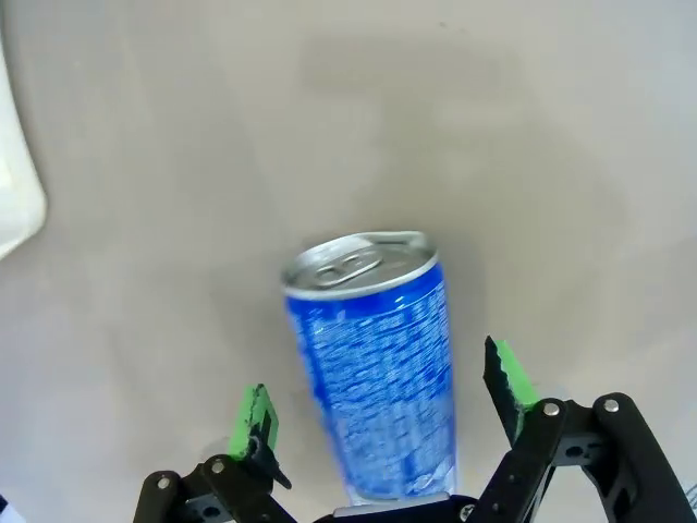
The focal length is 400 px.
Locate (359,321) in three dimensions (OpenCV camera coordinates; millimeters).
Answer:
(3, 17, 122)

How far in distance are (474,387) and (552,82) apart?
5.38 inches

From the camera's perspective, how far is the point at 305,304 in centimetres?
12.7

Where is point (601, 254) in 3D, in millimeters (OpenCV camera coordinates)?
(108, -6, 146)

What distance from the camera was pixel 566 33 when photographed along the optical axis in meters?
0.116

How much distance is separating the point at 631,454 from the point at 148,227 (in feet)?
0.617

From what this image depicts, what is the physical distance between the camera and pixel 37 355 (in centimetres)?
19.5

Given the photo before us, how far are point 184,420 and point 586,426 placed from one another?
0.196m

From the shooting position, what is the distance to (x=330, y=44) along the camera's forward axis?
12.7 centimetres

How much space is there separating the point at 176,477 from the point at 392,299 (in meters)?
0.082

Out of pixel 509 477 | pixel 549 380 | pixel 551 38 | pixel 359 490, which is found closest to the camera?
pixel 509 477

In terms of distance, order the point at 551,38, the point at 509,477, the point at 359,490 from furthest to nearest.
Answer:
the point at 359,490, the point at 551,38, the point at 509,477

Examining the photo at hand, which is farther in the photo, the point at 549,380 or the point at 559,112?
the point at 549,380

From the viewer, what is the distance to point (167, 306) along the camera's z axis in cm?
17.1

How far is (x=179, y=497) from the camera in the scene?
83 mm

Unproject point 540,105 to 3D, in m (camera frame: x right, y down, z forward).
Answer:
(0.072, -0.061, 0.128)

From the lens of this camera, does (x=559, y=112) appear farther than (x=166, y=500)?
Yes

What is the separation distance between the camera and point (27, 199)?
143 millimetres

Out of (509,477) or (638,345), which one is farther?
(638,345)

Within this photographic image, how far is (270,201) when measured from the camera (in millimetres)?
150

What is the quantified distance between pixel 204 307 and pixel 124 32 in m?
0.129

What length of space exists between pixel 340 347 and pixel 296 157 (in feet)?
0.233

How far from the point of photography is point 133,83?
0.135 meters
